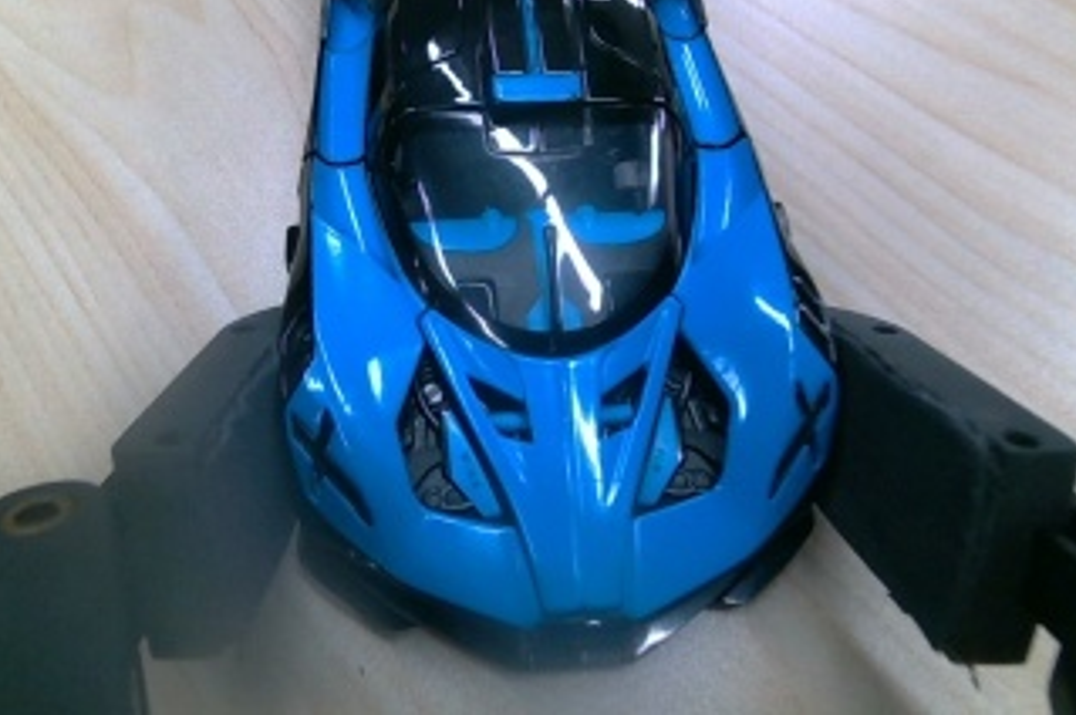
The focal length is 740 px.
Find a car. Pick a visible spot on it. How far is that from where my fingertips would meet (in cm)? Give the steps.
Where the fingertips would meet: at (545, 352), depth ≈ 11.2 cm
Car: at (561, 392), depth ≈ 7.4 cm
Forward = object depth - fingertip depth = 7.4 - 11.2 = -3.8 cm
Right of the fingertips ≈ -0.1 cm
Down from the fingertips ≈ 0.2 cm
Total distance = √(forward² + right² + down²) = √((-3.8)² + (-0.1)² + 0.2²) = 3.8 cm
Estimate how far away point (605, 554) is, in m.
0.069
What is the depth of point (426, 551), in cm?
7.0
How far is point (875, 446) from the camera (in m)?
0.075
